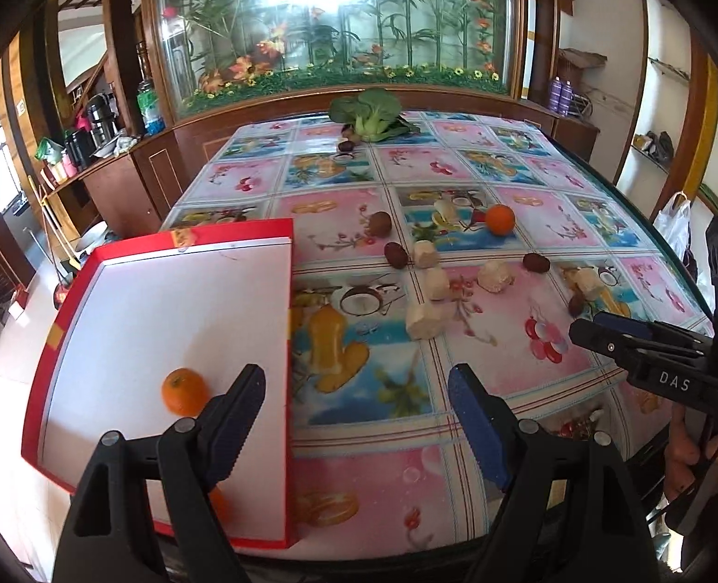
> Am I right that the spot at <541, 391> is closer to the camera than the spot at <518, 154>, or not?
yes
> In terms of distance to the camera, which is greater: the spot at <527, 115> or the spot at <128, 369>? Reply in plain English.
Farther: the spot at <527, 115>
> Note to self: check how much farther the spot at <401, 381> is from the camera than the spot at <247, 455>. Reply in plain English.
The spot at <401, 381> is farther by 37 mm.
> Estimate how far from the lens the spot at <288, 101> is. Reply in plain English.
I'd estimate 1041 mm.
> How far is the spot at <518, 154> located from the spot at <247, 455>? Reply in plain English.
That's roughly 619 mm.
